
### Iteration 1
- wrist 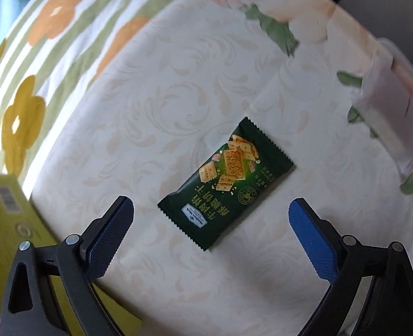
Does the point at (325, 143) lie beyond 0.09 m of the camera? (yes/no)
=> yes
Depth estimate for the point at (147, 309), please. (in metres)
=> 0.153 m
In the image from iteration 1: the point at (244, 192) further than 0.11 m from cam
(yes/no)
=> yes

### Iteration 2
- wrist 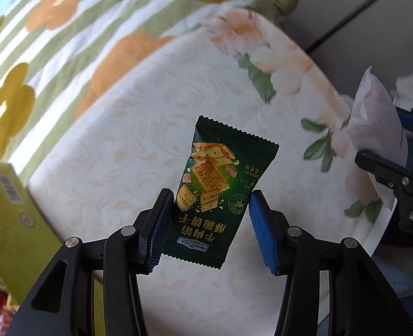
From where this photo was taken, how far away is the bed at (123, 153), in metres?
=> 0.190 m
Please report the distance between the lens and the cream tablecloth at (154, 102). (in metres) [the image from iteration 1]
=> 0.156 m
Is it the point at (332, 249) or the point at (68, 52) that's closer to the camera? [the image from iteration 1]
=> the point at (332, 249)
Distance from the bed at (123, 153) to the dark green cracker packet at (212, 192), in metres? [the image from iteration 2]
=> 0.119 m
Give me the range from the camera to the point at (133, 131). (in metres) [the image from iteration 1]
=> 0.158 m
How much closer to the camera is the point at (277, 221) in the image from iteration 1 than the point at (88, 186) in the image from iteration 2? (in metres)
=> 0.033 m
